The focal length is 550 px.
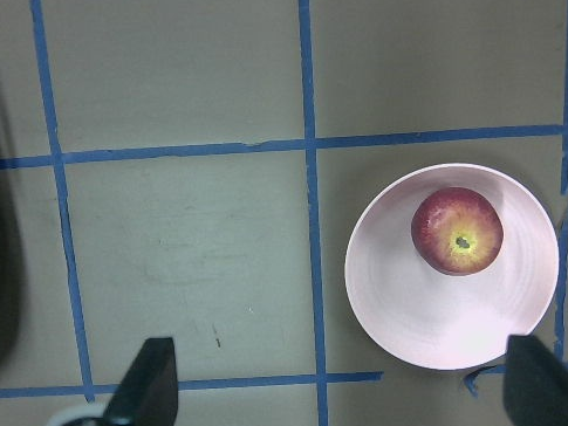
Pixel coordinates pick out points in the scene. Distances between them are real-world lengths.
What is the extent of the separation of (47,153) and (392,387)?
40.5 cm

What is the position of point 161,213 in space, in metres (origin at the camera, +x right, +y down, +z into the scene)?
(-0.117, 0.001, 0.525)

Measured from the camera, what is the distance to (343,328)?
540mm

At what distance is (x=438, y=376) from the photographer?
0.55m

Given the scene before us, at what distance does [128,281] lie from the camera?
1.767 ft

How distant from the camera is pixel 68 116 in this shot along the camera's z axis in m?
0.51

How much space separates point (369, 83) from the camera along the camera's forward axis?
0.50 metres

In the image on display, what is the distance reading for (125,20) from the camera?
494 millimetres

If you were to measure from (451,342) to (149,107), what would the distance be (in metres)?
0.36

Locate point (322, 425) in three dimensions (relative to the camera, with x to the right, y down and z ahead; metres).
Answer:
(0.040, 0.218, 0.560)

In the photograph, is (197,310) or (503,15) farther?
(197,310)

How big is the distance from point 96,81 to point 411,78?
28.6cm

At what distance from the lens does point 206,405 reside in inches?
22.06

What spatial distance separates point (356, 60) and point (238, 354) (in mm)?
305

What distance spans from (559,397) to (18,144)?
51.8cm

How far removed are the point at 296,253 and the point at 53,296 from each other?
0.24 m

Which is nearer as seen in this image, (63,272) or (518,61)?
(518,61)

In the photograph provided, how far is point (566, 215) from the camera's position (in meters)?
0.51

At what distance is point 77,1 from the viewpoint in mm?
492

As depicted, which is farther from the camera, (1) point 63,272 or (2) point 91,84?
(1) point 63,272

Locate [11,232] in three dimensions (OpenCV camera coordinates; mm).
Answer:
(-262, 19, 534)
